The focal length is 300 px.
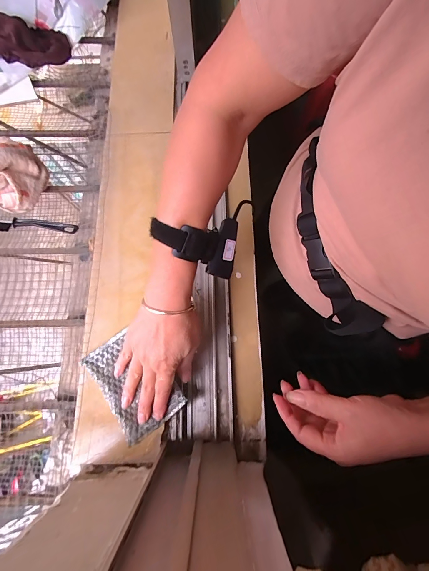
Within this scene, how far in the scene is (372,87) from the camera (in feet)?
0.534

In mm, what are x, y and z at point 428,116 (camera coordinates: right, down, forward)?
(116, -93, 147)

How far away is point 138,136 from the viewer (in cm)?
49.1

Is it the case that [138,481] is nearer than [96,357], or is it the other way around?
[138,481]

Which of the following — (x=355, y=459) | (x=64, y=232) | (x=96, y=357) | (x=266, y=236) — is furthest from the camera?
(x=266, y=236)

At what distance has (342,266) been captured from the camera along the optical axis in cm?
32.5

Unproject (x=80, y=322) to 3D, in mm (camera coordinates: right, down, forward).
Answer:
(-194, 48, 460)

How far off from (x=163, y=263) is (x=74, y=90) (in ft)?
1.435

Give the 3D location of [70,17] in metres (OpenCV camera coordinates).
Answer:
(-0.264, -0.494, 0.501)

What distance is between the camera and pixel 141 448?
420 millimetres

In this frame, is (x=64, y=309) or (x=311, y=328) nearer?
(x=64, y=309)

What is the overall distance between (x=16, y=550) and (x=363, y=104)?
420 millimetres

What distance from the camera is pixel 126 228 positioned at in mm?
466

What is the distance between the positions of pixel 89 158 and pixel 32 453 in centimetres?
45.4

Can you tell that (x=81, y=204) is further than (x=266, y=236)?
No

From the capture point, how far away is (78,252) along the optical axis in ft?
1.581

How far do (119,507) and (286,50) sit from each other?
1.381ft

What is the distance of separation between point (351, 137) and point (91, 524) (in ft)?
1.263

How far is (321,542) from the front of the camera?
0.425 meters

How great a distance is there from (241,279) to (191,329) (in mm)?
122

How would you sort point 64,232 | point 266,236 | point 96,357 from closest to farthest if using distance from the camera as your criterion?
point 96,357
point 64,232
point 266,236

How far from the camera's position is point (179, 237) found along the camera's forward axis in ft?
0.995

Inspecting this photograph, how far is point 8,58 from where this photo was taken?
508 mm
